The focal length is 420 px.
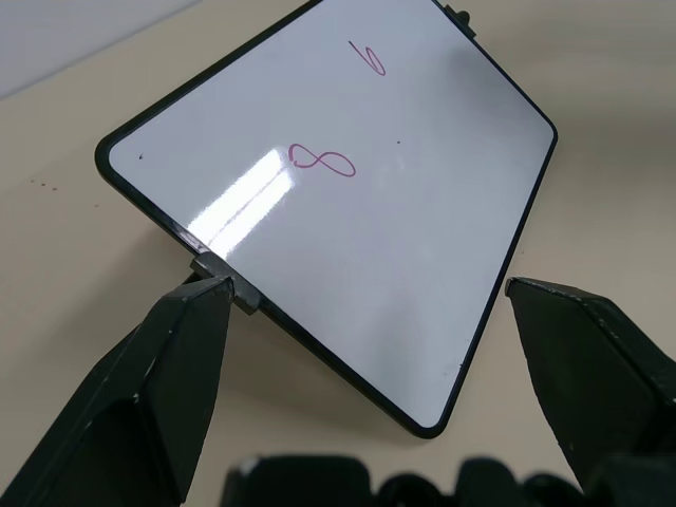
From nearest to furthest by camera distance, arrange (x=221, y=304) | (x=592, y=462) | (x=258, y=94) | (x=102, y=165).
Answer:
(x=592, y=462), (x=221, y=304), (x=102, y=165), (x=258, y=94)

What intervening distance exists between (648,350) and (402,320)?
14.4 centimetres

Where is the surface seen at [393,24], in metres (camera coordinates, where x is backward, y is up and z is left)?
(-0.278, 0.156, -0.038)

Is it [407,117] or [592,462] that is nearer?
[592,462]

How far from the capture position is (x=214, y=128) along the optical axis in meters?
0.190

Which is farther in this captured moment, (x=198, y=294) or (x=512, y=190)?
(x=512, y=190)

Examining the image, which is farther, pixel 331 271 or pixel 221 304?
pixel 331 271

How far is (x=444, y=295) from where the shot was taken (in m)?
0.225

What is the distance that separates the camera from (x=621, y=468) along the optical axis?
0.164 ft

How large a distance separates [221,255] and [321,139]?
0.278 feet

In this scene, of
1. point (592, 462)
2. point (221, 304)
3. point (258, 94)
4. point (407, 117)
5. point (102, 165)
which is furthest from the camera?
point (407, 117)

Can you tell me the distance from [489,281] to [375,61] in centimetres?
15.2

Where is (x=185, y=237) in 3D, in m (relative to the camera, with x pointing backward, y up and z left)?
(-0.170, 0.008, 0.062)

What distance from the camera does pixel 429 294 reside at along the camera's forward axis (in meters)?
0.220

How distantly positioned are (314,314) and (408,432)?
0.078 m

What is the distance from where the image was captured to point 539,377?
0.088m

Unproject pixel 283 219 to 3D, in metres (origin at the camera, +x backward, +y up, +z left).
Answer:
(-0.193, 0.017, 0.025)

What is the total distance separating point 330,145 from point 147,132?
89mm

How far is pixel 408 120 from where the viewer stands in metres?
0.255

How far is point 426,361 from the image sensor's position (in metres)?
0.205

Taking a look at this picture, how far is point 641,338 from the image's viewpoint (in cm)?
6.7

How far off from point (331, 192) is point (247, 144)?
4.7cm

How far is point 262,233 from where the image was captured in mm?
186
